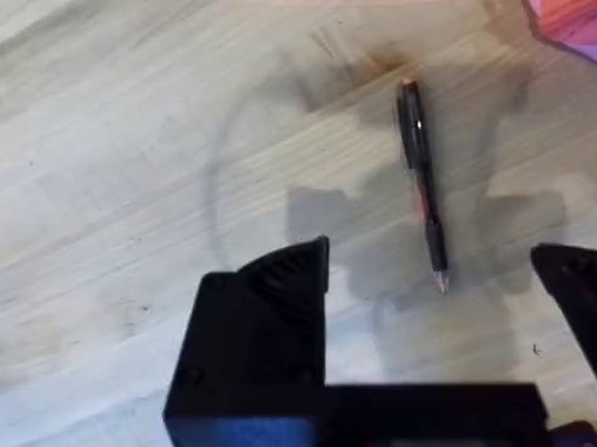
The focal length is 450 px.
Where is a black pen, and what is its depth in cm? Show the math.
Pixel: (408, 104)
Edges: (404, 81), (443, 292)
Size in the image = sqrt((443 - 404)^2 + (292 - 81)^2) = 215 px
True size ≈ 14.7 cm
Depth = focal length * true size / size in the image = 450 * 14.7 / 215 = 30.8 cm
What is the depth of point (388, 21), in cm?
29.7
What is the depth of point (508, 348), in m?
0.32
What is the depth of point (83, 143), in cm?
32.7
